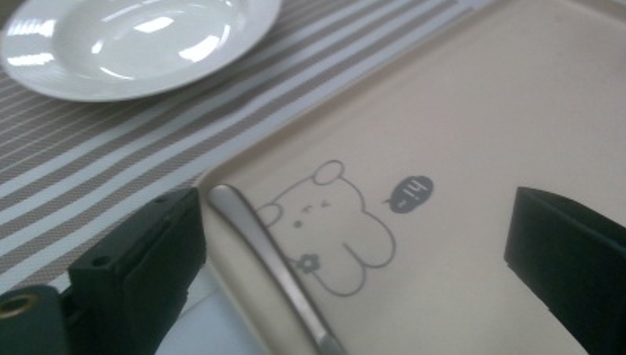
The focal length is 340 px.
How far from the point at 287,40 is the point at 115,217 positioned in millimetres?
191

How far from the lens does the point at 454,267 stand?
174 mm

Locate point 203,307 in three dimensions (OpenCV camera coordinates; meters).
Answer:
(-0.055, 0.065, 0.170)

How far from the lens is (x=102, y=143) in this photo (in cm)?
23.6

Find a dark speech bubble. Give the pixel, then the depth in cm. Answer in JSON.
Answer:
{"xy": [410, 193], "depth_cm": 19.9}

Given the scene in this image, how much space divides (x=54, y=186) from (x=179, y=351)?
5.50 inches

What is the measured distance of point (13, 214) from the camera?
0.682ft

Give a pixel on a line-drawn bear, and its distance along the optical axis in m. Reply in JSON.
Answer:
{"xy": [333, 228], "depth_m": 0.189}

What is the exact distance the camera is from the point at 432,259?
177 mm

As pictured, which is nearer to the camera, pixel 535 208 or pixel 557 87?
pixel 535 208

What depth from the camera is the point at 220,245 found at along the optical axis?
186mm

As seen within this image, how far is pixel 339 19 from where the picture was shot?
0.995ft

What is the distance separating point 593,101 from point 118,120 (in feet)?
1.12

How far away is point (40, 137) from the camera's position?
243 millimetres

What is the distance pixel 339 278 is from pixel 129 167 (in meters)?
0.15

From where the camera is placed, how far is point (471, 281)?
170 millimetres

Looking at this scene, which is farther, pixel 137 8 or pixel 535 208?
pixel 137 8

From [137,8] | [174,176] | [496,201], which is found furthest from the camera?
[137,8]

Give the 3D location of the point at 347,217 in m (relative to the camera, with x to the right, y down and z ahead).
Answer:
(0.020, 0.023, 0.193)
